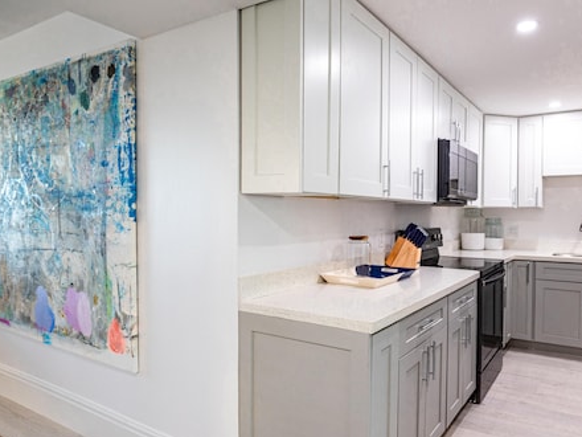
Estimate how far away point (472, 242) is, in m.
4.633
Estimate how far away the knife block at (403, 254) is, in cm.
291.2
